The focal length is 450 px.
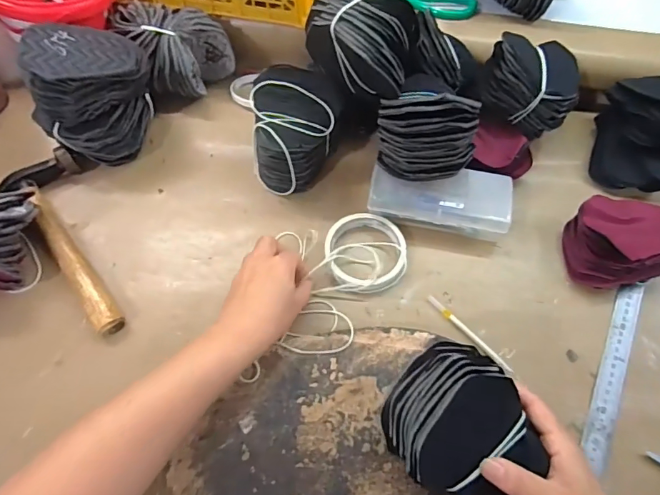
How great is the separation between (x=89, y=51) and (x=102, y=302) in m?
0.27

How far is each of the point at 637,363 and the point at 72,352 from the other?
0.58 meters

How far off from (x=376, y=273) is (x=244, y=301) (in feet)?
0.49

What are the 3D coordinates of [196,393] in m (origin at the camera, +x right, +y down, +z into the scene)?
(-0.105, 0.118, 0.370)

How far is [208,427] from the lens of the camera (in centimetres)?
41.7

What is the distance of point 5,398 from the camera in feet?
1.46

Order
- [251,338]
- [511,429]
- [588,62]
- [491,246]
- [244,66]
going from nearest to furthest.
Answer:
[511,429], [251,338], [491,246], [588,62], [244,66]

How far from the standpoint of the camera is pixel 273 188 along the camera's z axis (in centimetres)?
55.3

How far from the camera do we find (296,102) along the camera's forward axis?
0.52 meters

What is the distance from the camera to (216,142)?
605 millimetres

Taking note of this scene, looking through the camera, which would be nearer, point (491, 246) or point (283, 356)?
point (283, 356)

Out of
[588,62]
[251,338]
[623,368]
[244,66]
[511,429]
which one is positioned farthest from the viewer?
[244,66]

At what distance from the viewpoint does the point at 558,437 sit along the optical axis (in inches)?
13.19

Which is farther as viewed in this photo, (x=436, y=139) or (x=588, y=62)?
(x=588, y=62)

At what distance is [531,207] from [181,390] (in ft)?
1.42

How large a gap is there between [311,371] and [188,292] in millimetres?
166

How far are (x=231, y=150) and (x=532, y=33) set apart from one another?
43.1 cm

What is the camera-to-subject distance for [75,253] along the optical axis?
0.51 meters

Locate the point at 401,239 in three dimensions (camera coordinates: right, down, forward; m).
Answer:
(0.083, -0.008, 0.509)

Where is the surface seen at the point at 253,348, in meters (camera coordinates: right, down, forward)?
(-0.064, 0.089, 0.401)

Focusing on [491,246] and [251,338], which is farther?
[491,246]

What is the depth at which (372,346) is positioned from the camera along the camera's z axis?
450 millimetres

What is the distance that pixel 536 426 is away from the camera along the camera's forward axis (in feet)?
1.13
